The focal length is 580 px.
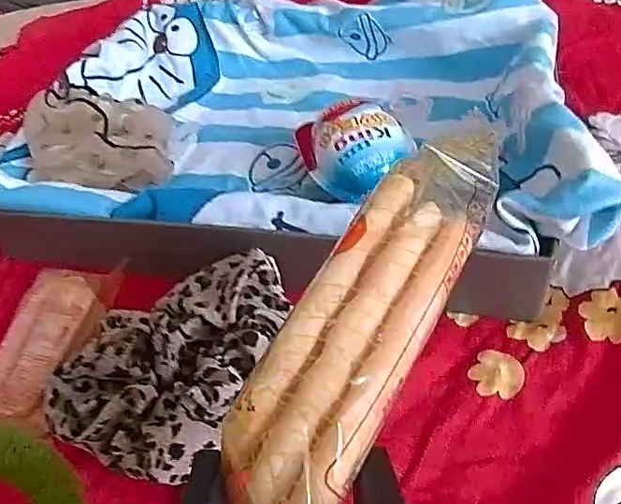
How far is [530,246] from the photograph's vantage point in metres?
0.200

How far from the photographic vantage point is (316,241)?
0.756ft

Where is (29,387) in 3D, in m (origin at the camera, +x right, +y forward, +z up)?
(-0.117, 0.215, -0.054)

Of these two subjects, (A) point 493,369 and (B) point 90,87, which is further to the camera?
(B) point 90,87

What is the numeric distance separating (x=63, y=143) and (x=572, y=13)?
39.5 centimetres

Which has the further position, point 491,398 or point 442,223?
point 491,398

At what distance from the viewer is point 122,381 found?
7.90 inches

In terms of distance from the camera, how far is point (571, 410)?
0.190 metres

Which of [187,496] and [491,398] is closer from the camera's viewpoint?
[187,496]

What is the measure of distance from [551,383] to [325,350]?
0.138 meters

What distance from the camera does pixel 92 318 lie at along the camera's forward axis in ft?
0.802

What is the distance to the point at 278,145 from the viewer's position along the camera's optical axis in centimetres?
32.3

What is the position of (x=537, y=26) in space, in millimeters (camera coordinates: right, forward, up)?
(138, 316, 141)

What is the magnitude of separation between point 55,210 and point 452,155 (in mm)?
216

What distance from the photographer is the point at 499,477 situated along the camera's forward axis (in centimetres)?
18.0

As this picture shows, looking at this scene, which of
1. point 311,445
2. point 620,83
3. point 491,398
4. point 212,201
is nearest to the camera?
point 311,445

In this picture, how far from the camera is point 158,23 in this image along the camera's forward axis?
16.25 inches

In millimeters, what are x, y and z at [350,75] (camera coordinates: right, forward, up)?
(27, 380, 121)

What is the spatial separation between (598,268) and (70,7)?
657 millimetres

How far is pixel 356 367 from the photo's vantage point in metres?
0.096

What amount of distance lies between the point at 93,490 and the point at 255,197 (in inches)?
5.43

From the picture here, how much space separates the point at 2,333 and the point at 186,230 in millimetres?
117

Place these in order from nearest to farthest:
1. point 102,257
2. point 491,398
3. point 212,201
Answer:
point 491,398 → point 212,201 → point 102,257
